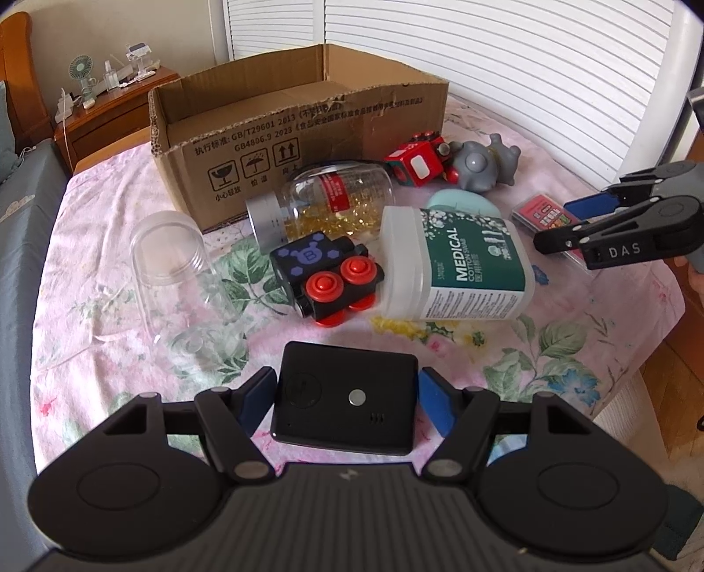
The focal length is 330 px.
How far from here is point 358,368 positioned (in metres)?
0.150

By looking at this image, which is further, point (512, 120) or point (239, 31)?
point (239, 31)

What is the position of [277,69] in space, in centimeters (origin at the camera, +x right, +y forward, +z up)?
(-9.6, 36.4, 31.1)

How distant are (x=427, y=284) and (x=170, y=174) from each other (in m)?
0.169

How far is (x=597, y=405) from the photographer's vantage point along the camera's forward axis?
0.147 meters

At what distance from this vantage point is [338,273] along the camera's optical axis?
0.177m

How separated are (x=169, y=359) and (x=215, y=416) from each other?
11.5 cm

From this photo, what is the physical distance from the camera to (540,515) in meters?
0.041

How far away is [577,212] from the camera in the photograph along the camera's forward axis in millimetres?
228

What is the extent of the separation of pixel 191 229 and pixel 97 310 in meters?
0.102

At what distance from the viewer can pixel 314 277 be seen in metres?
0.170

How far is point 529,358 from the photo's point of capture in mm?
172

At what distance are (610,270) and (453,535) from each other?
0.898ft

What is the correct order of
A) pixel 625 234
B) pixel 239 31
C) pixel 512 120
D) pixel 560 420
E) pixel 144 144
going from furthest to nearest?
pixel 239 31 > pixel 512 120 > pixel 144 144 > pixel 625 234 > pixel 560 420

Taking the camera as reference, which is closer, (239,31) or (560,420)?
(560,420)

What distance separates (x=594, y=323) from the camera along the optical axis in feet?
0.597

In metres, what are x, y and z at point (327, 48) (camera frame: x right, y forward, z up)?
(-0.029, 0.367, 0.353)

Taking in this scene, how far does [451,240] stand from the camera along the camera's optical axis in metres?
0.169

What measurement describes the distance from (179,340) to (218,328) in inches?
1.03

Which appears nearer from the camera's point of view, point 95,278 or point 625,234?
point 625,234

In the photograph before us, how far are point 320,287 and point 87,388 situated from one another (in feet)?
0.549

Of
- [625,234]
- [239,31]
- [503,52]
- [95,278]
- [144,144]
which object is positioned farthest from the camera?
[239,31]

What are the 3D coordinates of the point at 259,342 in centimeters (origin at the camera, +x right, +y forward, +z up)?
(-5.0, 18.0, -2.6)
